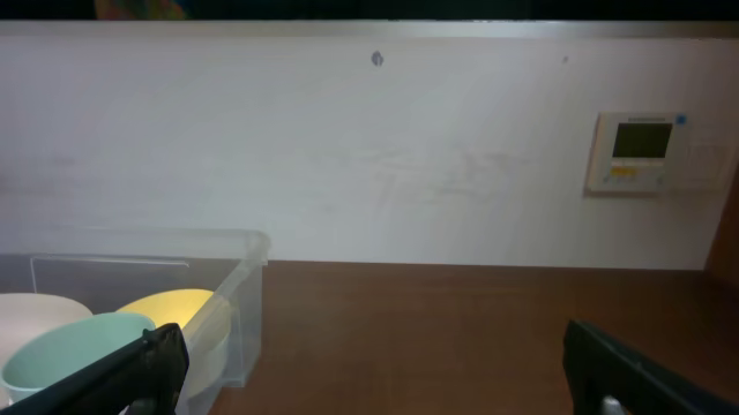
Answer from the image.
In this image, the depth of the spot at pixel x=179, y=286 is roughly 17 inches.
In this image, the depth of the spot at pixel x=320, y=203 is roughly 25 inches.
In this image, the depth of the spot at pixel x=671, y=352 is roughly 17 inches.
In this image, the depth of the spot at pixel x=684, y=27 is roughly 21 inches.
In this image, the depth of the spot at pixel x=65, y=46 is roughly 23 inches.
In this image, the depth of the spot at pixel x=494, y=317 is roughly 20 inches.
